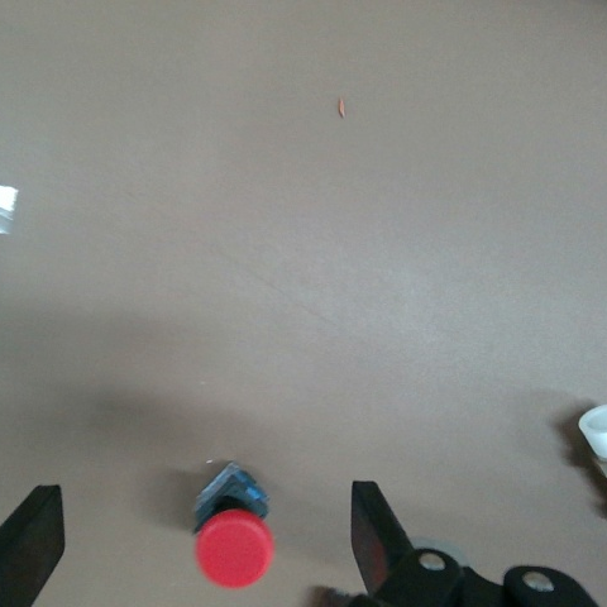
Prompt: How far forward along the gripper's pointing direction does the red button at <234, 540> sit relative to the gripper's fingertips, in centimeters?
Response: The forward distance from the fingertips along the gripper's pointing direction to the red button at <234, 540> is 7.0cm.

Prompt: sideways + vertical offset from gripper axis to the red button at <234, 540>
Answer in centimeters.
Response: The alignment correction needed for the red button at <234, 540> in the gripper's own frame is 0.7cm to the right and 5.8cm down.

